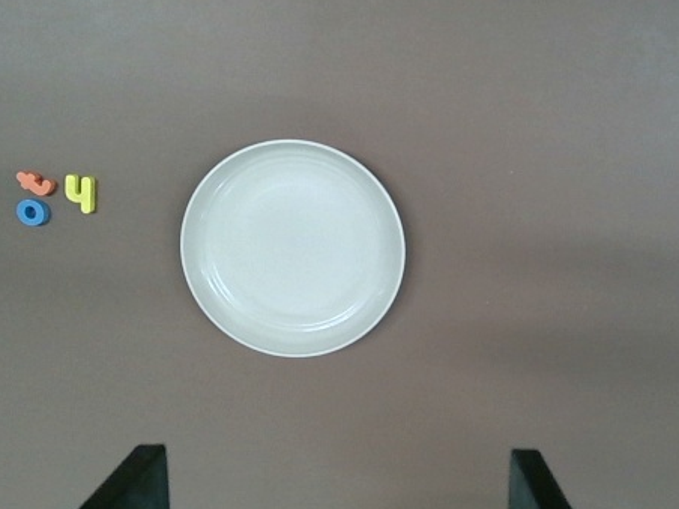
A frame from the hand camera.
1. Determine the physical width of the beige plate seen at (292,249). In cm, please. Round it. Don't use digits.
Twenty centimetres.
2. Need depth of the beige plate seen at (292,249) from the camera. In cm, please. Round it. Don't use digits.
Fifty-three centimetres.
